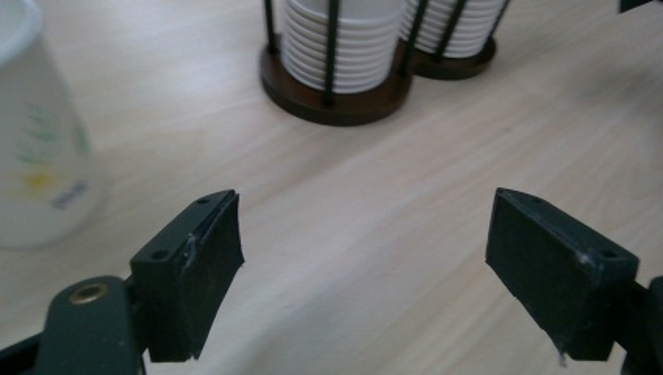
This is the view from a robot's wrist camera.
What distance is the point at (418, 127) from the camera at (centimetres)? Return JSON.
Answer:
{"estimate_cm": 21.8}
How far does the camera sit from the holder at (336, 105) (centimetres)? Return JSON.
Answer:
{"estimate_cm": 20.6}
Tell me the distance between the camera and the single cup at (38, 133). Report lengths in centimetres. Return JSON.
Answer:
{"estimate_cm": 11.5}
